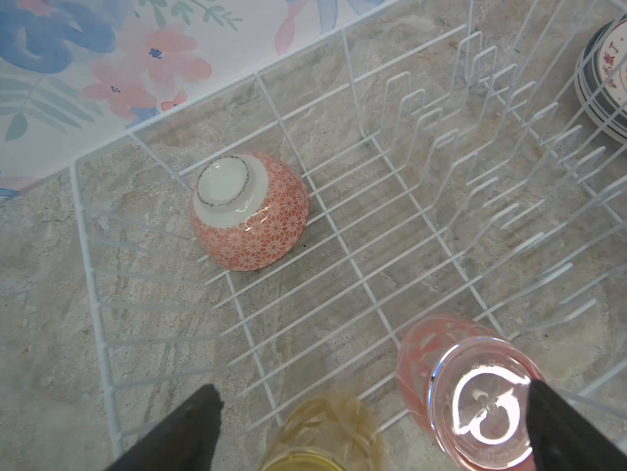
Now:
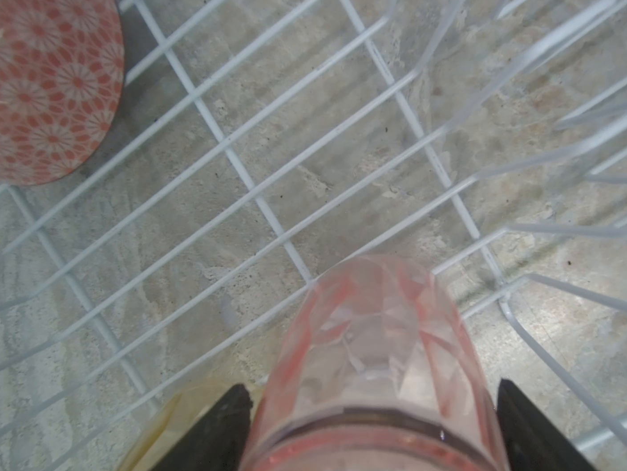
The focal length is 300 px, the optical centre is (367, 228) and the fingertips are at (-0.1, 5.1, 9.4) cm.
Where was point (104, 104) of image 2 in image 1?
[296, 234]
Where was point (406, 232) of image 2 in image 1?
[444, 303]
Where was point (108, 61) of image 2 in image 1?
[303, 216]
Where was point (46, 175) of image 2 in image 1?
[256, 266]
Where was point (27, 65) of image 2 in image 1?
[282, 215]
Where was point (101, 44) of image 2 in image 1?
[302, 209]
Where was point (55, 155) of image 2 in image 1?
[269, 255]
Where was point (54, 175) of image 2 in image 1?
[259, 266]
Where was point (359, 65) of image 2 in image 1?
[415, 224]
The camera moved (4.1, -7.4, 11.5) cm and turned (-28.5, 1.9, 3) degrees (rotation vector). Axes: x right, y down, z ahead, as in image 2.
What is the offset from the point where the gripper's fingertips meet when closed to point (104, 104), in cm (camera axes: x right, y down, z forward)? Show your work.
Same point in image 1: (296, 234)
Lens distortion: small
Corrected for the turn = (296, 234) rotated by (28.5, -1.9, -3) degrees = (272, 77)
Parallax in x = 272 - 104 = 168 px
Pixels from centre = 272 - 367 = -95 px
Depth = (focal length * move right - pixels from centre * move ahead) / parallax = (300 * 4.1 - (-95) * 11.5) / 168 = (1230 - (-1092.5)) / 168 = 2322.5 / 168 = 13.8 cm
Right of the camera ≈ -12.1 cm
Down from the camera ≈ -5.4 cm
From the fingertips = (right, down, depth) - fingertips = (-12.1, -5.4, 13.8) - (-0.1, 5.1, 9.4) = (-12.0, -10.5, 4.4) cm
Is that point where the fingertips would close? no
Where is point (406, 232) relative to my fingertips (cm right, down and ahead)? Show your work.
Same point in image 1: (444, 303)
Lens distortion: small, but non-square pixels can throw off triangulation
Estimated depth ≈ 16.6 cm
Right of the camera = (x - centre x) * depth / focal length = (406 - 367) * 16.6 / 300 = 2.2 cm
Down from the camera = (y - centre y) * depth / focal length = (232 - 228) * 16.6 / 300 = 0.2 cm
From the fingertips = (right, down, depth) - fingertips = (2.2, 0.2, 16.6) - (-0.1, 5.1, 9.4) = (2.3, -4.9, 7.2) cm
Is that point where the fingertips would close? no
